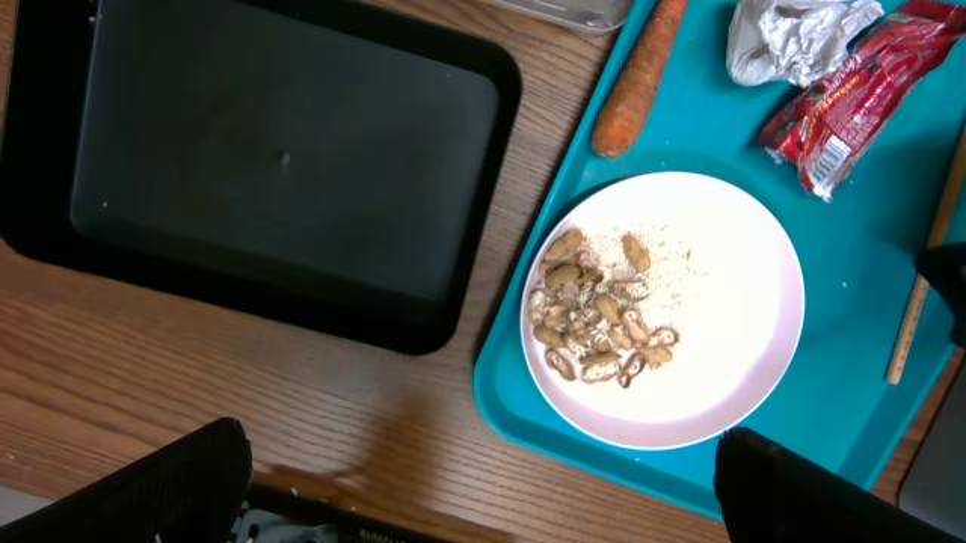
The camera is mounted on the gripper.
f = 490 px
the black tray at (257, 141) forward distance from tips along the gripper's pointing direction - 23.9 centimeters.
forward gap from the gripper tips along the gripper's pointing direction to the red crinkled snack wrapper at (820, 134) - 22.7 centimeters.
required lateral move for the red crinkled snack wrapper at (820, 134) - Right.
fingertip centering move for the black tray at (257, 141) - Left 14.1 centimeters and up 1.3 centimeters.
the plate at (732, 308) offset from the fingertips along pointing direction - 21.7 centimeters.
the red crinkled snack wrapper at (820, 134) vert. offset from the gripper's centerline, wrist cam - Up 1.9 centimeters.
the plate at (732, 308) offset left or right of the jaws - Right 16.9 centimeters.
